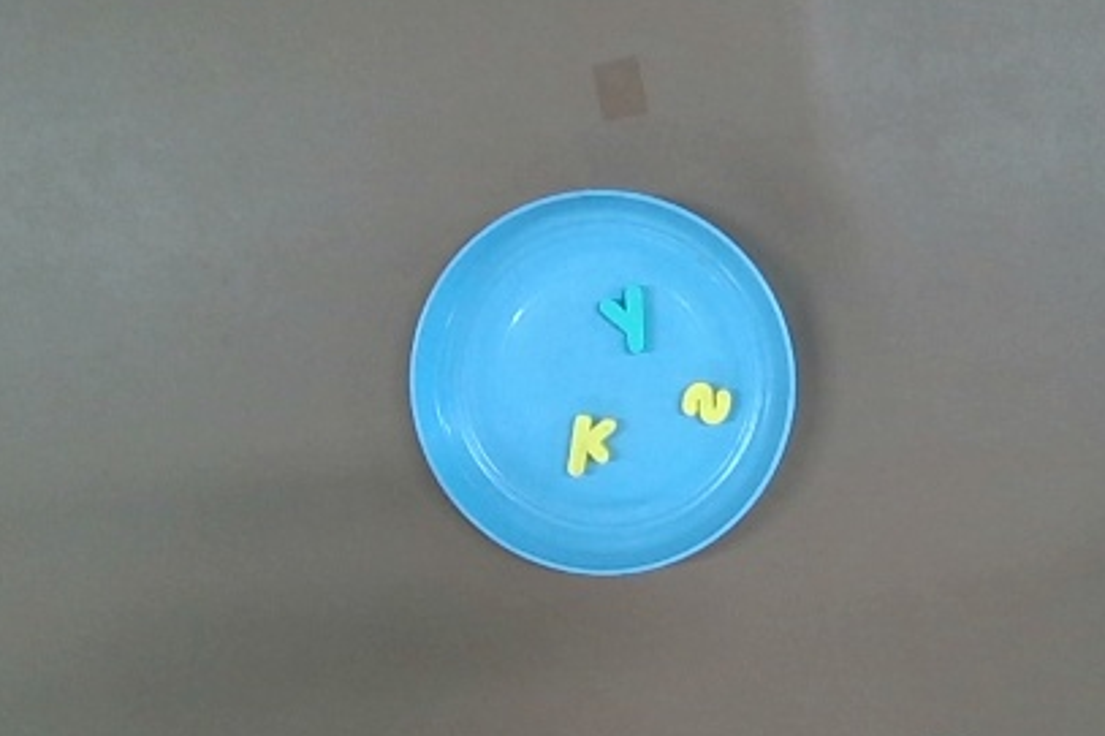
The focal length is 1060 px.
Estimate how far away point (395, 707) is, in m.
0.587
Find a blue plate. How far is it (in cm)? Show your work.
Pixel: (490, 438)
Opposite edges: (411, 382), (796, 382)
Span in the image = 796 - 411 = 385 px
Physical span ≈ 19.8 cm
Depth = focal length × physical span / span in the image = 1060 × 19.8 / 385 = 54.5 cm
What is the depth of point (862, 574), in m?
0.568
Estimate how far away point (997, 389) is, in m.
0.555
